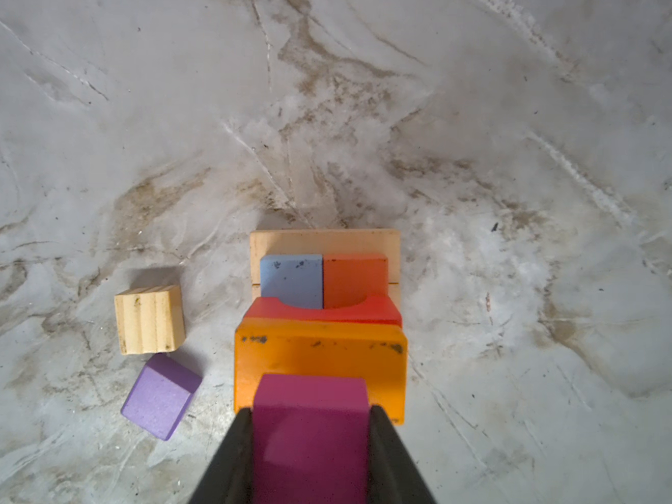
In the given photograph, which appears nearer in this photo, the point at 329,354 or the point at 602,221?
the point at 329,354

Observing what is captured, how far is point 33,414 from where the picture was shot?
0.628ft

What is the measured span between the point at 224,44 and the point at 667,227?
0.814 feet

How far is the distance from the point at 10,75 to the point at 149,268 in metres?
0.121

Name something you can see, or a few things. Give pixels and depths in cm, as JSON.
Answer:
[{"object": "tan cube", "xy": [148, 319], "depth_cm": 17.2}, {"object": "orange block", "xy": [322, 360], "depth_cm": 11.5}, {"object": "purple cube", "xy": [161, 396], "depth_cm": 17.7}, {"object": "light blue block", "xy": [291, 279], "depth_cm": 15.7}, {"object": "magenta cube", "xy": [311, 444], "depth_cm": 8.8}, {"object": "red arch", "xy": [322, 314], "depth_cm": 13.3}]

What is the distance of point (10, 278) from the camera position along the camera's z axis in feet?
0.591

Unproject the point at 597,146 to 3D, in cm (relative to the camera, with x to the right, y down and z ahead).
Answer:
(13.4, -5.1, 18.5)

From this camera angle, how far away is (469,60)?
17.6 centimetres

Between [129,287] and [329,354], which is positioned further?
[129,287]

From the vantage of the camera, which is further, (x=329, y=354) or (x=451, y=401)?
(x=451, y=401)

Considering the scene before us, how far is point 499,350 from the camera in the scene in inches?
7.76

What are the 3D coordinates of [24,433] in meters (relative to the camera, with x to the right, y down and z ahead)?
(-0.182, 0.099, 0.193)

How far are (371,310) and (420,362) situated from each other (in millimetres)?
73

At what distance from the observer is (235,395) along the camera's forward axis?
0.381 feet

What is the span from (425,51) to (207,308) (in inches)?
6.77

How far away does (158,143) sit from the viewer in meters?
0.174

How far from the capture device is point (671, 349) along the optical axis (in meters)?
0.201

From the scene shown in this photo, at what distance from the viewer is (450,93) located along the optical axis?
178mm
